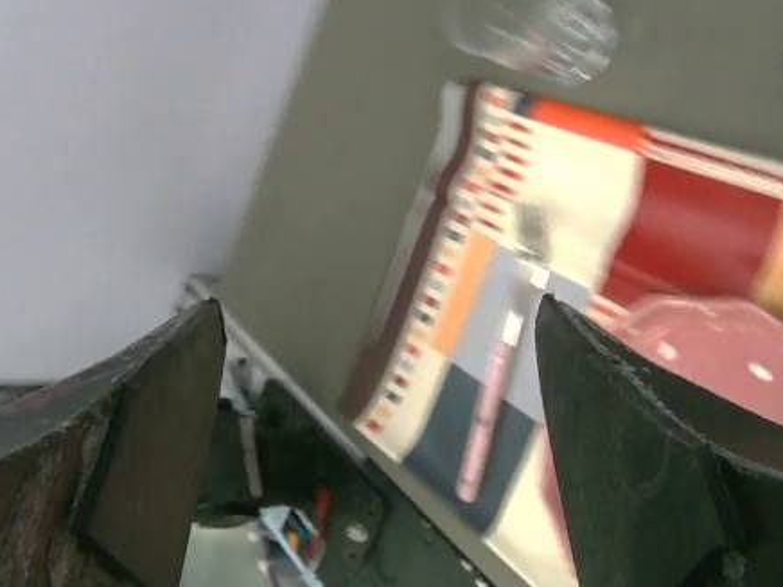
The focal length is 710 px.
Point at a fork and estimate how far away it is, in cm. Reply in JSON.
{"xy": [532, 241], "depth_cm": 50.0}
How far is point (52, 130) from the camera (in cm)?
68.0
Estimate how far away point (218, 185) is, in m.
0.814
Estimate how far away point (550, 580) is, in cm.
44.4
